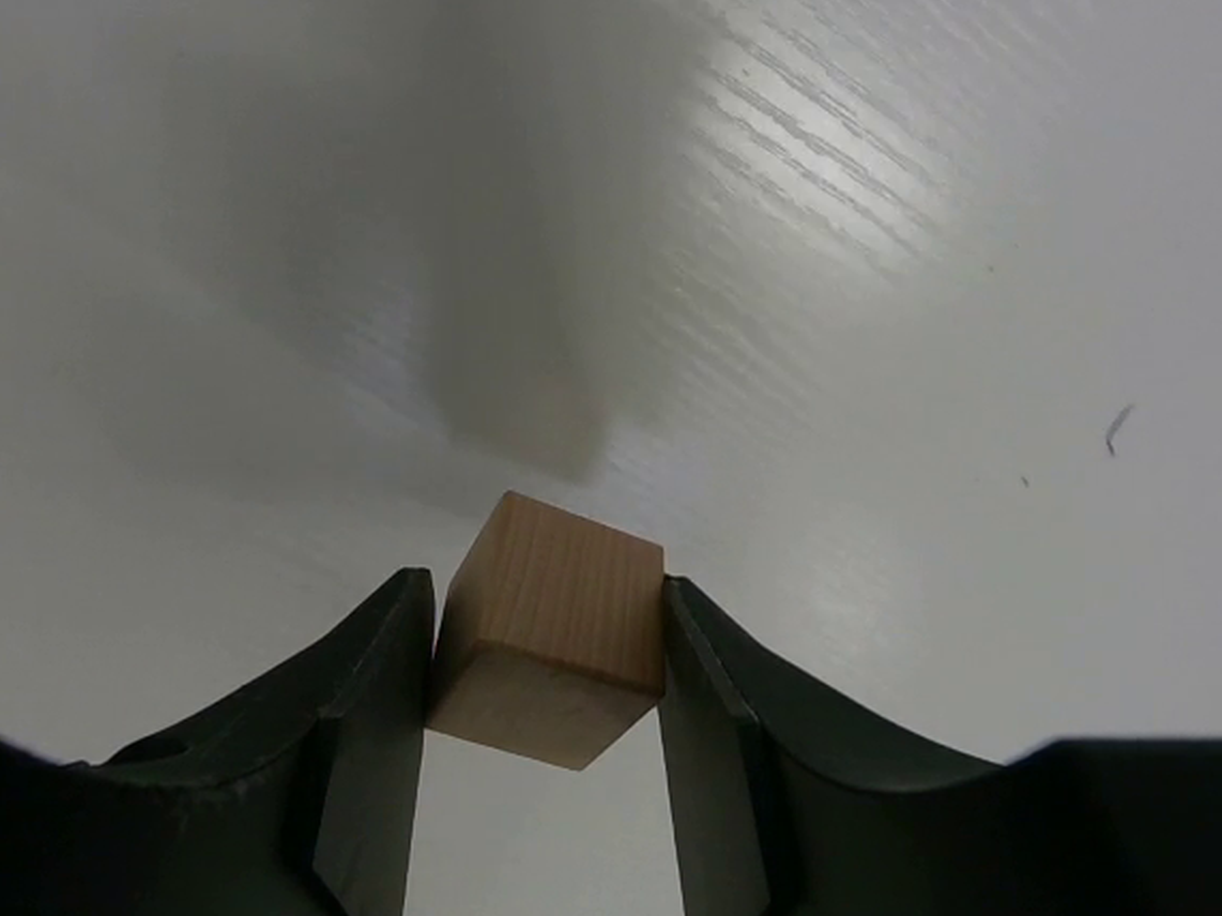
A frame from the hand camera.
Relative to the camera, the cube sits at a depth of 4.8 in.
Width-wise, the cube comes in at 1.5 in.
